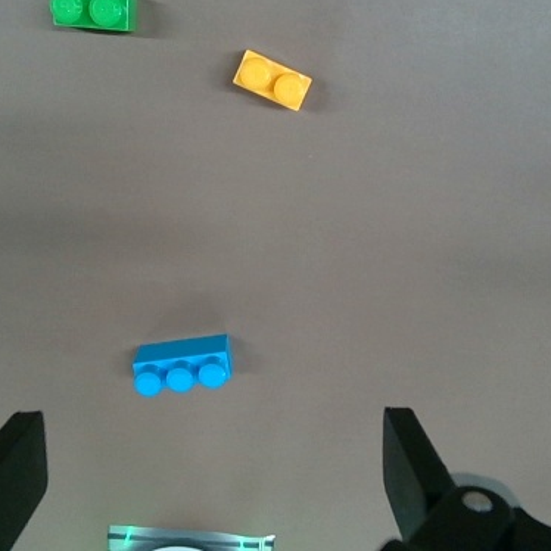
> Should the end effector go left or right so it's aligned with the yellow block at (x=260, y=75)?
Should be right.
> Which way to the blue brick at (x=176, y=366) from the tool tip, left or right?
Left, that's it.
> How much reach is still needed along the approach axis to get level with the blue brick at (x=176, y=366)?
About 381mm along the axis.
> in my own camera frame should I move up or down so I'm pointing straight at the yellow block at (x=260, y=75)
The gripper should go up.
